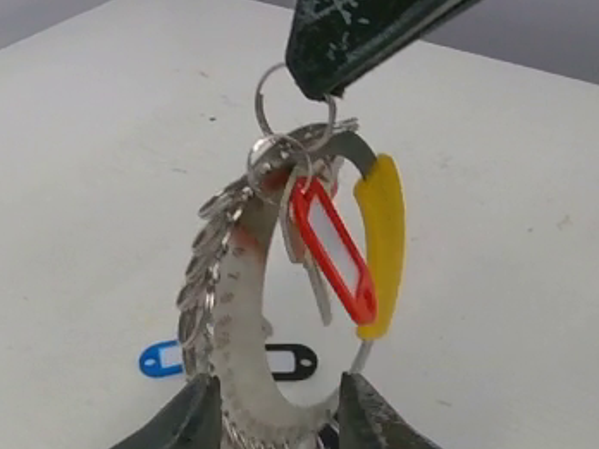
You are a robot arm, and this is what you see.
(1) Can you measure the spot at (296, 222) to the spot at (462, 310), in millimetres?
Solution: Estimated: 224mm.
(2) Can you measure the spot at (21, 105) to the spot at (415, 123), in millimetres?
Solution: Estimated: 323mm.
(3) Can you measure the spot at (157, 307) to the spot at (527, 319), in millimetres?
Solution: Estimated: 206mm.
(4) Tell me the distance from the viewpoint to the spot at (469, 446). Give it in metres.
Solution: Approximately 0.304m.
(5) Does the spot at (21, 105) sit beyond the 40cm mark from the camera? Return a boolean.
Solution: True
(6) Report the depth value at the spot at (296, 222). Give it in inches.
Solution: Maybe 6.9in.
